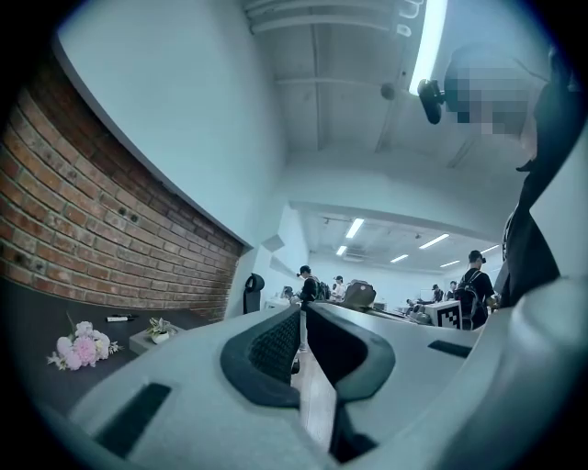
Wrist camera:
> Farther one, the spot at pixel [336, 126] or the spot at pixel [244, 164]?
the spot at pixel [336, 126]
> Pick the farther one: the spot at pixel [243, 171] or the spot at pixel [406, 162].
the spot at pixel [406, 162]
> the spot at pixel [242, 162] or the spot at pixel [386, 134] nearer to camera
the spot at pixel [242, 162]
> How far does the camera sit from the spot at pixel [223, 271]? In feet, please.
4 ft
